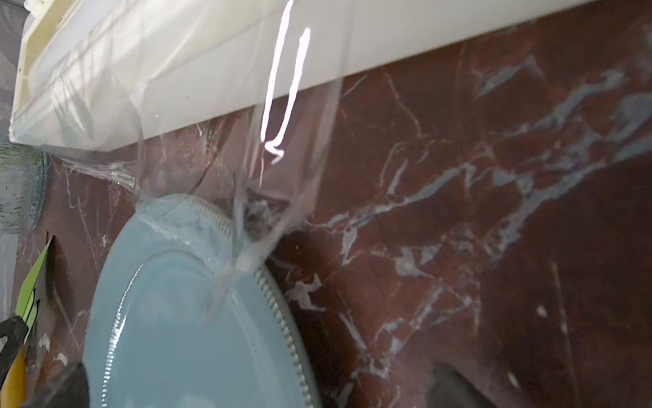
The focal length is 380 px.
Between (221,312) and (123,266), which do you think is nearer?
(221,312)

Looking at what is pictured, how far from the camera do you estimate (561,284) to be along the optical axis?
109mm

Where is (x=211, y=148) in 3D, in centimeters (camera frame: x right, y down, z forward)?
(-6.6, -3.0, 20.7)

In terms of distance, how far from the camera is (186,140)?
0.226 m

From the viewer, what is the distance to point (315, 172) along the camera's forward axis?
15.9cm

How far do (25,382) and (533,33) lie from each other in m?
0.572

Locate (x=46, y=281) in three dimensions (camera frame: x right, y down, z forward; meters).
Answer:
(-0.326, 0.086, 0.400)

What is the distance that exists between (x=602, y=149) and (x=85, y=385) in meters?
0.137

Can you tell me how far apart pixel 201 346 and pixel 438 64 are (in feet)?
0.507

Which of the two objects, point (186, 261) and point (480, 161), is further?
point (186, 261)

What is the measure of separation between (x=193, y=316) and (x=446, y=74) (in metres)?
0.152

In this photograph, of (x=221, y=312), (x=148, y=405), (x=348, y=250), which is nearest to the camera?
(x=348, y=250)

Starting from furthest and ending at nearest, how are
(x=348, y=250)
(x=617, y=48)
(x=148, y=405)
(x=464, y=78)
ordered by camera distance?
(x=148, y=405) → (x=348, y=250) → (x=464, y=78) → (x=617, y=48)

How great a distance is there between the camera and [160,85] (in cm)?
14.4

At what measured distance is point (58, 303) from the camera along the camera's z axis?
366 millimetres

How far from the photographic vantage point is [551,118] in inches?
4.37

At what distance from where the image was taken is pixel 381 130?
141 mm

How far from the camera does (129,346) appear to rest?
0.747ft

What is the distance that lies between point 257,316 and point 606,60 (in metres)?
0.128

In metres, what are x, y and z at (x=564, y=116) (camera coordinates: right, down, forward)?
(0.060, -0.022, 0.109)

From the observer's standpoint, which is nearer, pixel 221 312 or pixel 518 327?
pixel 518 327

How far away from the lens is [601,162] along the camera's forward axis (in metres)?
0.105
